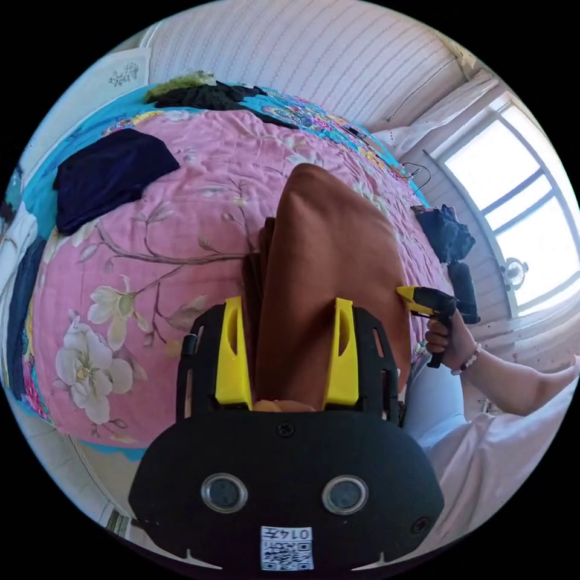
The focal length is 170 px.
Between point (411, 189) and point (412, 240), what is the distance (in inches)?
32.45

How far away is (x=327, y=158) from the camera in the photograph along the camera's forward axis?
0.459 m

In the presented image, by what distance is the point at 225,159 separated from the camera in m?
0.276

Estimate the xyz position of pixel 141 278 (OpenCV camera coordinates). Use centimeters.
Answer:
(-18.5, -2.1, 16.1)

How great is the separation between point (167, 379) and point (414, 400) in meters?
0.610

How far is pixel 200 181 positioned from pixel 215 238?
5.42 inches

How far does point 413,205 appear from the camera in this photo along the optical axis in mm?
751

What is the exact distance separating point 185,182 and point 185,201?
0.179 ft

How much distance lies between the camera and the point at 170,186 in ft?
0.714

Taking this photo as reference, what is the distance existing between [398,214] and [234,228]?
66.1cm

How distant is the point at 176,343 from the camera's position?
16.3cm

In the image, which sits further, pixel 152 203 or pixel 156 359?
pixel 152 203

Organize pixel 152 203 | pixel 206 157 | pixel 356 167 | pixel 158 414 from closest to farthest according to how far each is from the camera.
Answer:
1. pixel 158 414
2. pixel 152 203
3. pixel 206 157
4. pixel 356 167

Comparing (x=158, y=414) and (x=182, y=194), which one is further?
(x=182, y=194)

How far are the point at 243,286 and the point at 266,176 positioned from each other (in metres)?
0.262

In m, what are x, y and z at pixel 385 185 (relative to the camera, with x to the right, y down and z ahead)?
(0.431, -0.501, 0.611)

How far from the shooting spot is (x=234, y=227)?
0.238 meters

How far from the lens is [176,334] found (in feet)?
0.545

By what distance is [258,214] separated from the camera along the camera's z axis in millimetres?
267

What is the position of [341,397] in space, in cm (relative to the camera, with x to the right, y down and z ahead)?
(2.1, 4.2, 6.1)

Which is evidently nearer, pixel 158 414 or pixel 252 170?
pixel 158 414

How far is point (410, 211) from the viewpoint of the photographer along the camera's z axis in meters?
0.677

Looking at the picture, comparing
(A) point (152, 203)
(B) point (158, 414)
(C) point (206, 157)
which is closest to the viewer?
(B) point (158, 414)
